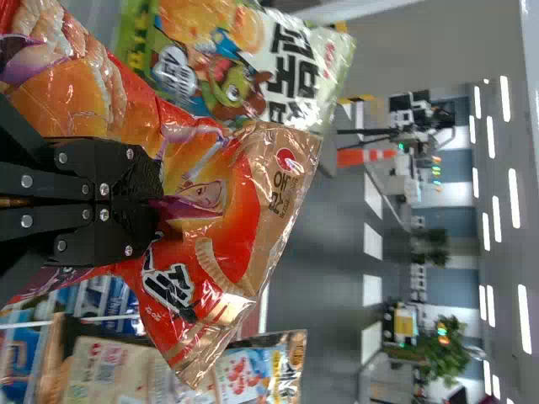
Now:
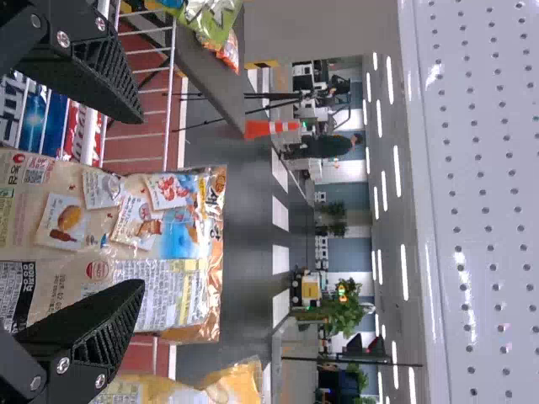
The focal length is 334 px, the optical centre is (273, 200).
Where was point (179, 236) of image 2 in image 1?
out of view
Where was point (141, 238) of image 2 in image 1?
out of view
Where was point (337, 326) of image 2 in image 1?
[436, 372]
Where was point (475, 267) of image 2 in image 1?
out of view
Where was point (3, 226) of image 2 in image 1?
out of view
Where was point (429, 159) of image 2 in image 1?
out of view
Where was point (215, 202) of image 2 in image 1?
[291, 377]
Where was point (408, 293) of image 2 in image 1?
[531, 346]
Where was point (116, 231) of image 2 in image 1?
out of view
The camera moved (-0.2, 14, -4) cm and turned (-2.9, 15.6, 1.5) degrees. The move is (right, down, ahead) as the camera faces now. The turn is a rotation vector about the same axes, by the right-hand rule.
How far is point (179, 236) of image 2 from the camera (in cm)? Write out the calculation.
Match in image 1: out of view, so can't triangulate
Depth by eye ≈ 28.9 cm
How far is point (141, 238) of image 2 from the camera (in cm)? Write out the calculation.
Match in image 1: out of view, so can't triangulate
Depth by eye ≈ 27.0 cm
